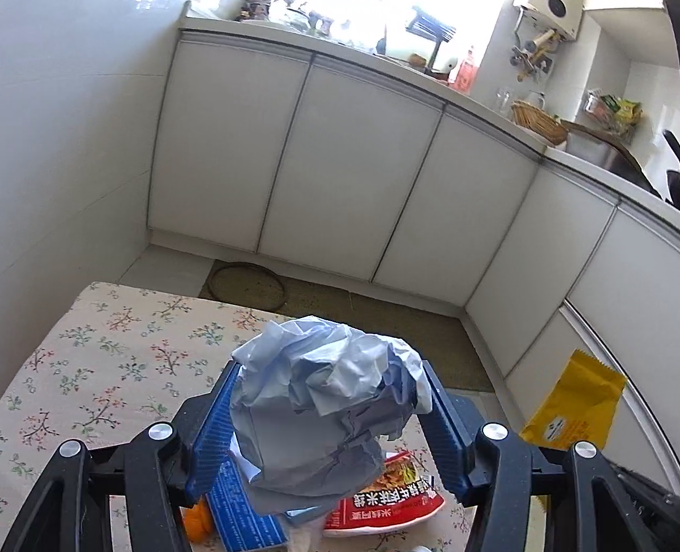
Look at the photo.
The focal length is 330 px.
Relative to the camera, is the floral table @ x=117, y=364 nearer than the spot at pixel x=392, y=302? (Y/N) Y
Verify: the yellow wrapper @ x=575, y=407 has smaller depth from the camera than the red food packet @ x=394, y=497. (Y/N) Y
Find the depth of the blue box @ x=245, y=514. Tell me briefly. About 0.224 m from the camera.
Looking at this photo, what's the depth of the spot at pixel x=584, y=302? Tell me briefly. 0.670 m from the camera.
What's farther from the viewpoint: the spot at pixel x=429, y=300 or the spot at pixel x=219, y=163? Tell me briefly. The spot at pixel x=429, y=300, I'd say.
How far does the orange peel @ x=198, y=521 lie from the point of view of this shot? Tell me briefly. It's 0.216 m away.
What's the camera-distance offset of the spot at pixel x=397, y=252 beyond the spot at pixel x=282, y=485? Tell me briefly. The spot at pixel x=397, y=252 is 0.980 m farther back.
